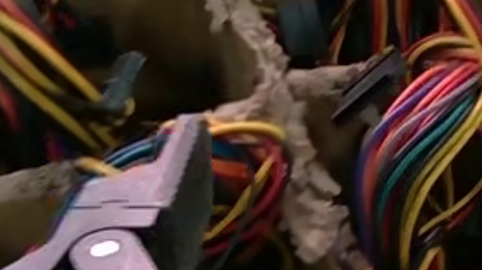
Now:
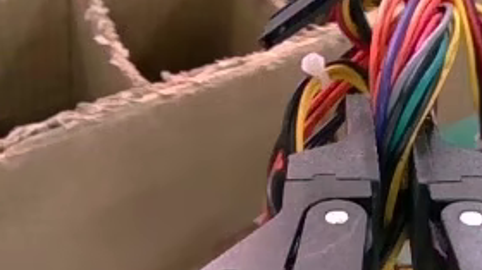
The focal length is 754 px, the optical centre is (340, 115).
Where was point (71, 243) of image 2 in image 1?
out of view
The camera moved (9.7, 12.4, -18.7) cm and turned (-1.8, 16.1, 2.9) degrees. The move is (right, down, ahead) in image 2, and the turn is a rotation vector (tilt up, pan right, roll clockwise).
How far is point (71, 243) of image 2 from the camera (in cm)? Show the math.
In image 1: out of view, so can't triangulate
Estimated depth ~ 34.3 cm
